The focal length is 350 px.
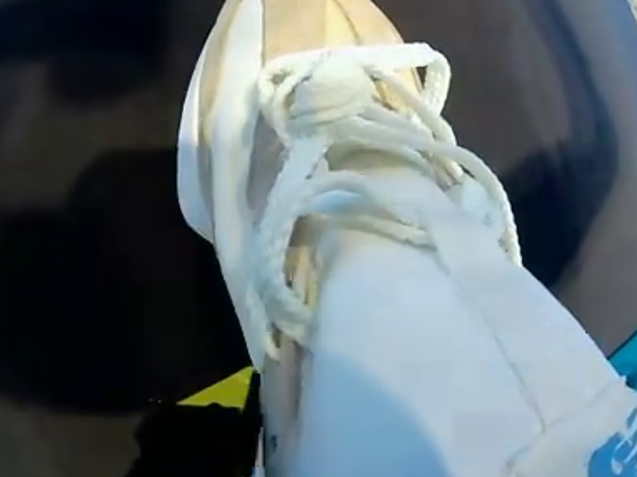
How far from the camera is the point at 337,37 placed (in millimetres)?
98

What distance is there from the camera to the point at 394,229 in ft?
0.216

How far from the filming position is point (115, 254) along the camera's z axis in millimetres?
142

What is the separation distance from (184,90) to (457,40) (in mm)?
182

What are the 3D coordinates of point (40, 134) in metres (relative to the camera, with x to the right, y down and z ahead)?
(-0.131, -0.050, 0.125)

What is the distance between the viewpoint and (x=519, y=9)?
0.231m

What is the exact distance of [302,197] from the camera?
0.075 meters

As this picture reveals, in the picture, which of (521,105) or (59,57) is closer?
(59,57)

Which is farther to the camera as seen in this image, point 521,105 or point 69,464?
point 521,105

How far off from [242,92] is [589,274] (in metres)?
0.348

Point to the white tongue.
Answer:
(459,392)

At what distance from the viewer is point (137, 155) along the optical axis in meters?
0.143

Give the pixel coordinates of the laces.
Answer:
[339,134]

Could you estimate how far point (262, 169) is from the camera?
9.5cm

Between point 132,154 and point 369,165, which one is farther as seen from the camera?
point 132,154

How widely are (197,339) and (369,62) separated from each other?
13.8 centimetres

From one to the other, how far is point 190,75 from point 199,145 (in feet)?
0.206

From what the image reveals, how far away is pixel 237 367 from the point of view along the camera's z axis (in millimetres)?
162

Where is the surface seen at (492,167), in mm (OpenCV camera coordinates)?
(118, -47, 214)
